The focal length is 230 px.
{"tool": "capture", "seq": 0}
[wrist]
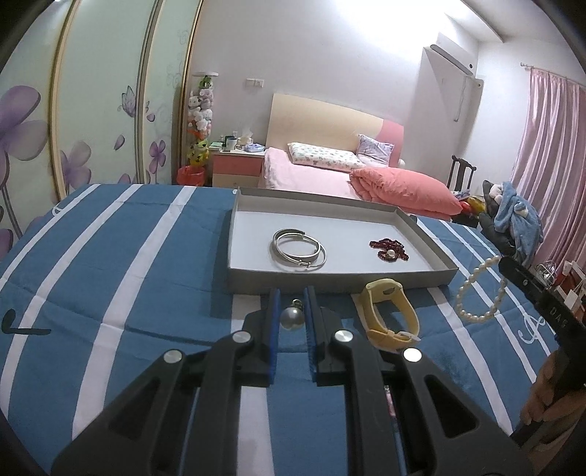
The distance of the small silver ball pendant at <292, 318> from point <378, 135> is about two hundred fifty-one centimetres.
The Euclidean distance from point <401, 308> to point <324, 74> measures two hundred thirty-three centimetres.
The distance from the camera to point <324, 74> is one hundred seventy-eight centimetres.
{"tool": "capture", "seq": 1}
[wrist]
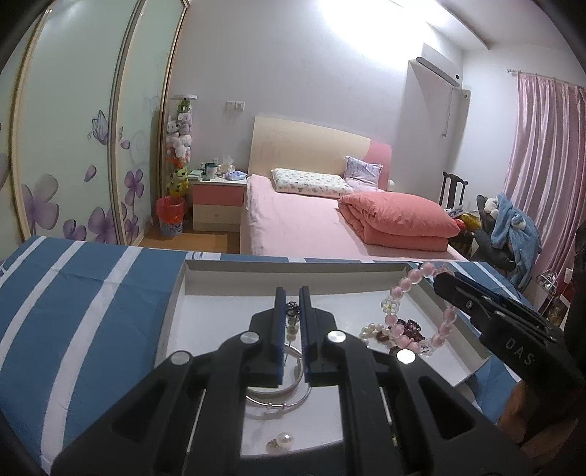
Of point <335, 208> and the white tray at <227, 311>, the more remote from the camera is point <335, 208>.
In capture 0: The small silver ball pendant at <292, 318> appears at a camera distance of twelve centimetres.
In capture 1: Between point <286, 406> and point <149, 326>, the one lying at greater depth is point <149, 326>.
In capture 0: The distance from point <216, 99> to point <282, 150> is eighty-six centimetres.
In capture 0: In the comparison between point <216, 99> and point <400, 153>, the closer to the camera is point <216, 99>.
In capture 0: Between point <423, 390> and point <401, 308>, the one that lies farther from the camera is point <401, 308>.
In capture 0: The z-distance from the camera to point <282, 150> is two hundred eleven centimetres.
